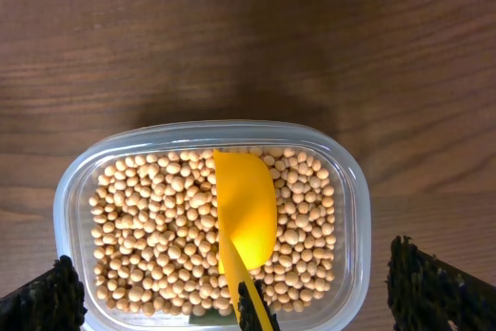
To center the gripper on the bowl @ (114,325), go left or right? left
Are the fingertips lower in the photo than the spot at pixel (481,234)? yes
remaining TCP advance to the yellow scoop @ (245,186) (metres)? 0.061 m
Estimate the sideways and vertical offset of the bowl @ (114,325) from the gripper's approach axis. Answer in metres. left 0.061 m and down 0.078 m
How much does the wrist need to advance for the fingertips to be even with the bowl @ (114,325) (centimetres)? 4.7 cm
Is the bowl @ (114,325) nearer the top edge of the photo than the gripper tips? no
